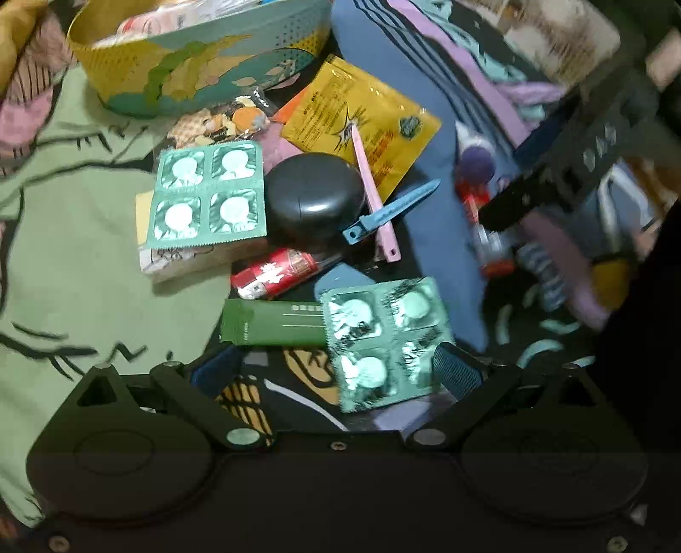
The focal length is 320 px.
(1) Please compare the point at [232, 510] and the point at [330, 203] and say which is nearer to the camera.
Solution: the point at [232, 510]
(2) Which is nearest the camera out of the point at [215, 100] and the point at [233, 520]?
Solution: the point at [233, 520]
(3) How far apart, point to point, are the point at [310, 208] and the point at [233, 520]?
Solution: approximately 5.8 inches
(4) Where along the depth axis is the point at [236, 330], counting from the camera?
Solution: approximately 6.1 inches
